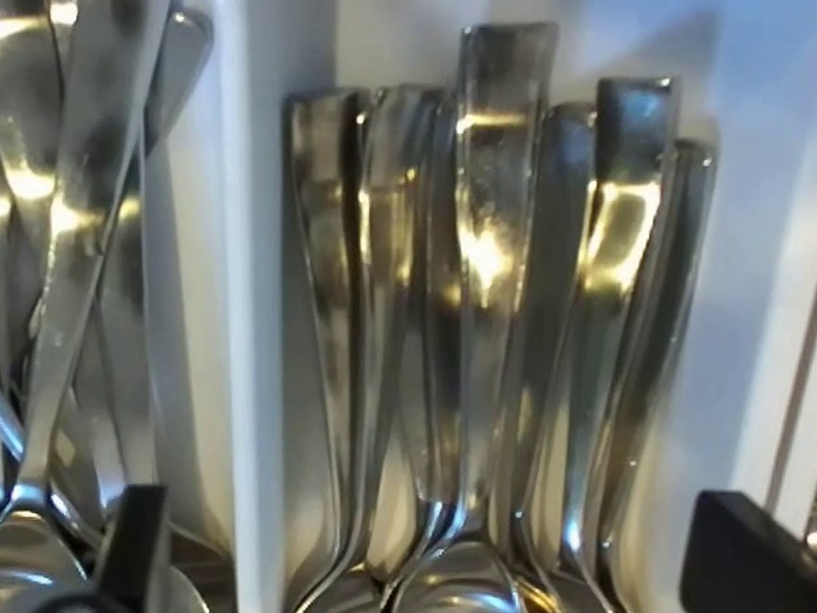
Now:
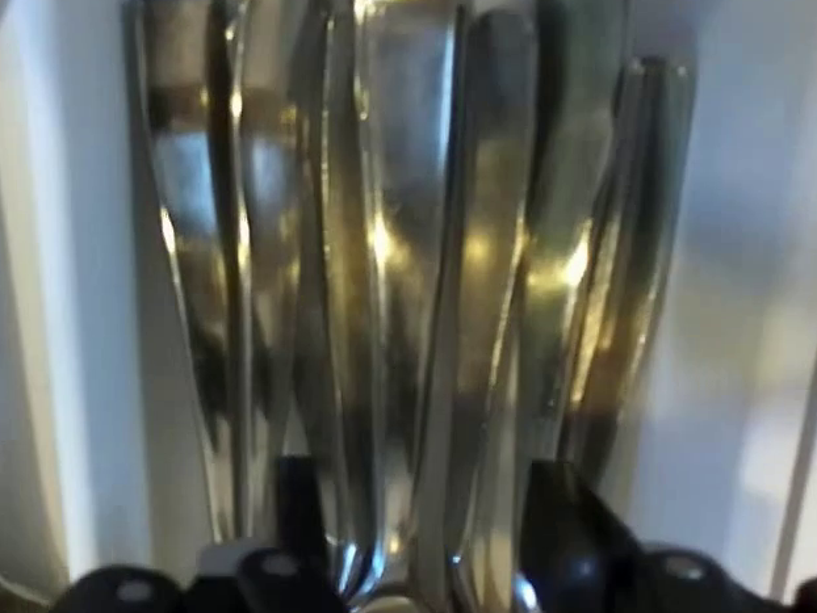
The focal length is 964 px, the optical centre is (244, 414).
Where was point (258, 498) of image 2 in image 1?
[368, 465]
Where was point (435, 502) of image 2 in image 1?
[505, 470]
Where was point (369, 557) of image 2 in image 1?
[452, 511]
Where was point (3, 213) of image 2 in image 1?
[179, 249]
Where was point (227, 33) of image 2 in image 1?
[358, 120]
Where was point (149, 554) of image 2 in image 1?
[282, 507]
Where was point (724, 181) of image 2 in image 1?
[734, 243]
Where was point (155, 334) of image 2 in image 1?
[294, 343]
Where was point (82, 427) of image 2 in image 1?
[250, 420]
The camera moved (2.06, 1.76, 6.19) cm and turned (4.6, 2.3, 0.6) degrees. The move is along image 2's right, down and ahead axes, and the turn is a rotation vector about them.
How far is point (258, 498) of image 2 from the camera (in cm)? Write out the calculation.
Same point in image 1: (368, 465)
Lens distortion: small
Without the rotation = (368, 465) rotated by (-4.6, -2.3, -0.6) degrees = (331, 542)
Parallax in x = 331 - 258 = 73 px
Pixels from centre = 331 - 244 = 87 px
Depth = (focal length * move right - pixels from centre * move ahead) / parallax = (964 * 2.06 - 87 * 6.19) / 73 = (1985.84 - 538.53) / 73 = 1447.31 / 73 = 19.8 cm
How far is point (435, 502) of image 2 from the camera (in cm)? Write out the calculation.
Same point in image 1: (505, 470)
Lens distortion: small
Without the rotation = (505, 470) rotated by (-4.6, -2.3, -0.6) degrees = (467, 545)
Parallax in y = 545 - 502 = 43 px
Pixels from centre = 545 - 414 = 131 px
Depth = (focal length * move down - pixels from centre * move ahead) / parallax = (964 * 1.76 - 131 * 6.19) / 43 = (1696.64 - 810.89) / 43 = 885.75 / 43 = 20.6 cm
